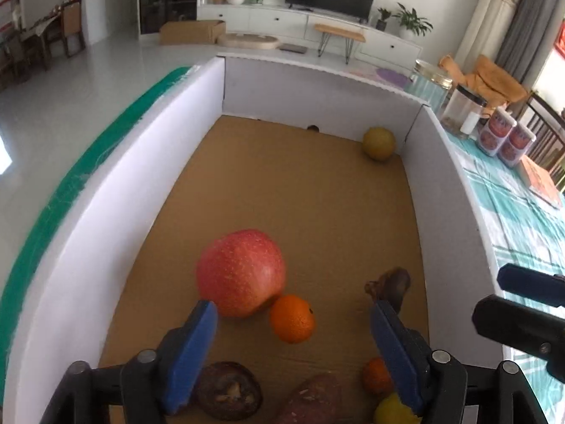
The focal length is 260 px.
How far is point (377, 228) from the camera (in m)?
0.28
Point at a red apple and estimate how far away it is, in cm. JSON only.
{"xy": [241, 273], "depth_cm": 15.9}
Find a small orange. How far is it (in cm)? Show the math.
Position in the image: (292, 318)
Endpoints: (283, 294), (299, 342)
Apparent size = √((299 − 283)² + (342 − 294)²) = 51 px
Physical size ≈ 3.4 cm
Depth = focal length × physical size / apparent size = 260 × 3.4 / 51 = 17.3 cm
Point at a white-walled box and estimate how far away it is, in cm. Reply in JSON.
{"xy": [134, 225], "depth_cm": 19.6}
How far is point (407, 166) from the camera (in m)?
0.34
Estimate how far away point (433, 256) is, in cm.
24.3
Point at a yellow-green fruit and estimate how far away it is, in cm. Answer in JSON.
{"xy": [379, 144], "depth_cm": 32.3}
